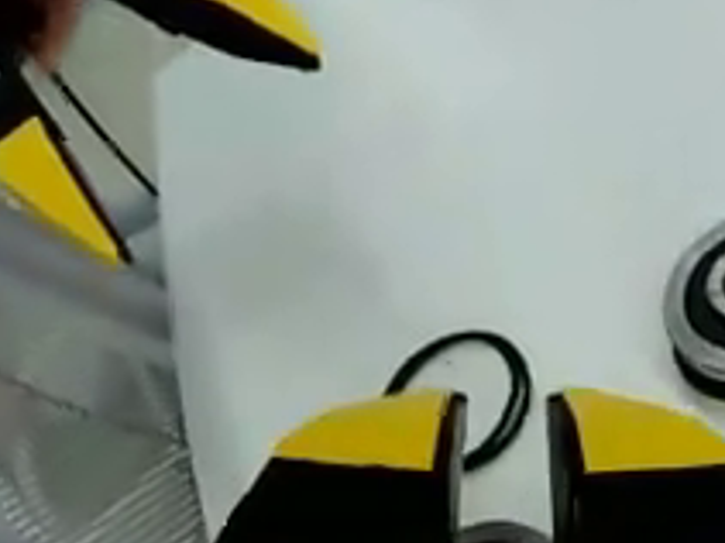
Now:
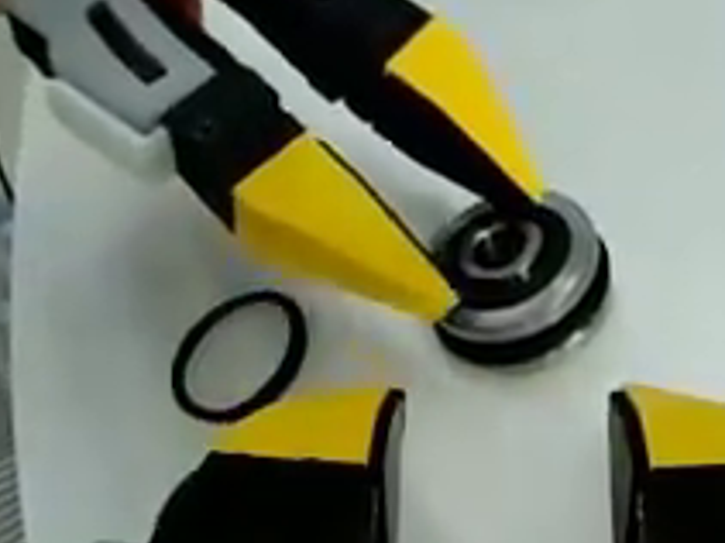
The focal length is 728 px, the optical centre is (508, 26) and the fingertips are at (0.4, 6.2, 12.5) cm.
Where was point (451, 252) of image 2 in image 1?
[690, 294]
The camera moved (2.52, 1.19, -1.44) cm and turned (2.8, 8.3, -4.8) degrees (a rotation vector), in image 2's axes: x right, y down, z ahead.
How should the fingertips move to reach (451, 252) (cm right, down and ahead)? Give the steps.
Same point in image 1: (690, 294)
Lens distortion: too large to triangulate
Estimated depth ≈ 15.8 cm
Right of the camera ≈ -1.3 cm
Down from the camera ≈ 5.1 cm
Offset = (right, down, depth) - fingertips = (-1.3, 5.1, 15.8) - (0.4, 6.2, 12.5) = (-1.7, -1.1, 3.3) cm
Would the fingertips close on that exact spot? no
